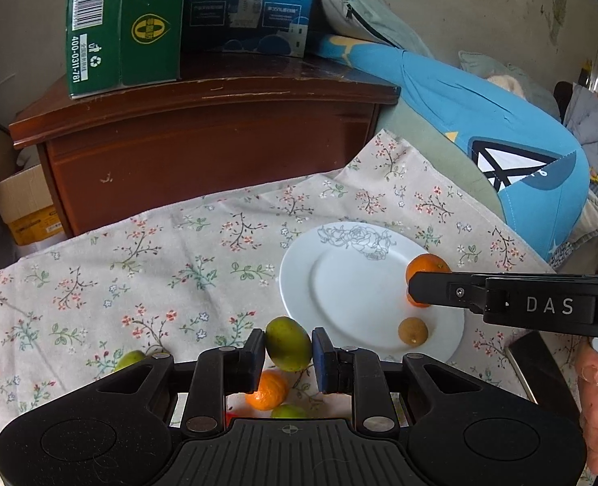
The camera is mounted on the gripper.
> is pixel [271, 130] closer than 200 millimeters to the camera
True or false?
false
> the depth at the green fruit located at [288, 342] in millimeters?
roughly 136 millimeters
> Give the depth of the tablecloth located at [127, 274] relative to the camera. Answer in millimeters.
roughly 272 millimeters
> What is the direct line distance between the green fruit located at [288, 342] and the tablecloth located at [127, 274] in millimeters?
roughly 217 millimeters
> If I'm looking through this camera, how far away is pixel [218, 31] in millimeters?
roughly 430 millimeters
